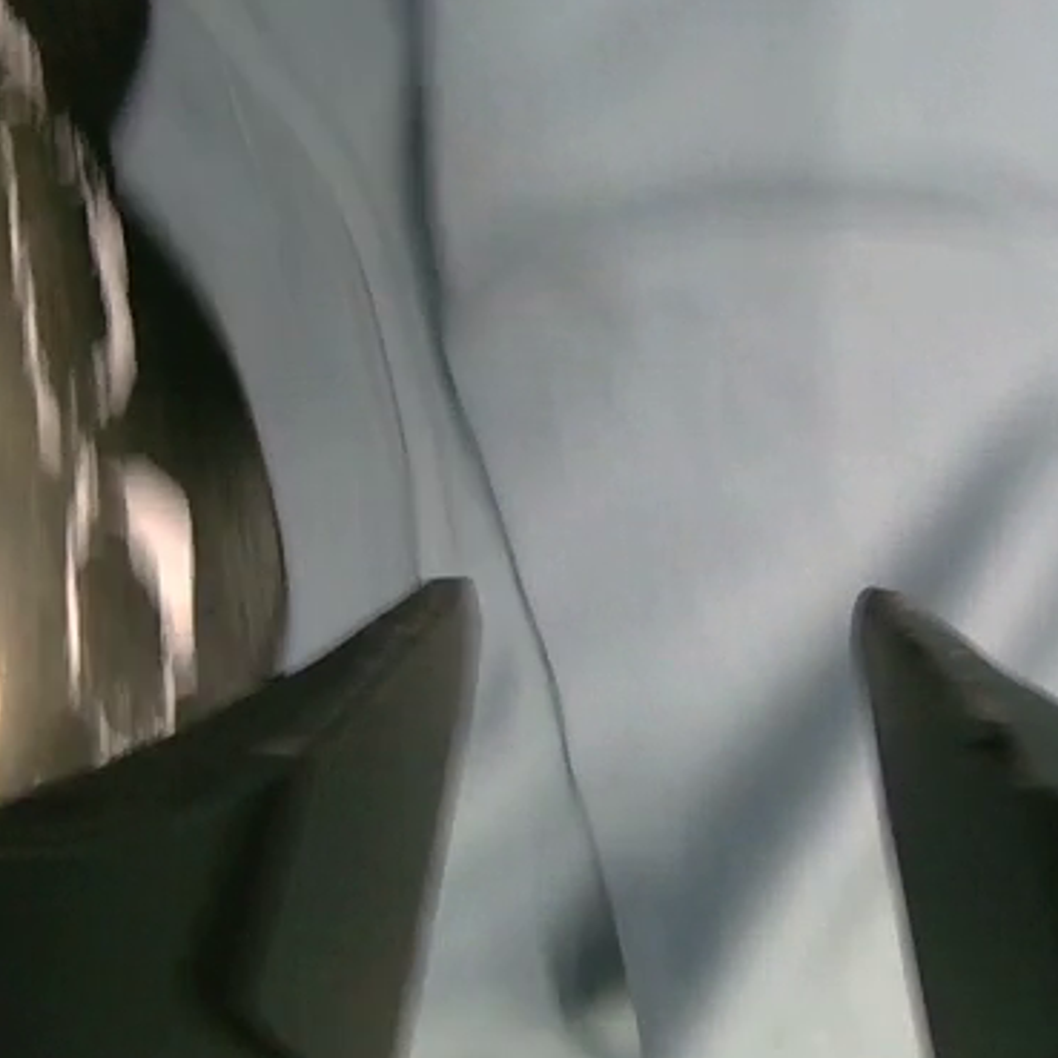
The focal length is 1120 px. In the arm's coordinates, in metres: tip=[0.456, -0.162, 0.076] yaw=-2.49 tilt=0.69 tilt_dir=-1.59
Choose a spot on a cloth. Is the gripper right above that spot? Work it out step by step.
Cloth: pixel (726, 196)
Going straight down, the gripper lands at: (514, 468)
Gap right in the picture ≈ 0.040 m
Gap up in the picture ≈ 0.046 m
Picture right, in the arm's axes = (cos(yaw), sin(yaw)) = (cos(-2.49), sin(-2.49)) = (-0.795, -0.606)
Picture up, in the arm's axes = (-sin(yaw), cos(yaw)) = (0.606, -0.795)
Move = gap right × picture right + gap up × picture up = 0.040 × (-0.795, -0.606) + 0.046 × (0.606, -0.795) = (-0.004, -0.061) m
New position = tip + move = (0.456, -0.162) + (-0.004, -0.061) = (0.452, -0.223) m
Length of the move = √((-0.004)² + (-0.061)²) = 0.061 m
Lined up (within 0.02 m)? 0.061 ≥ 0.02, so no
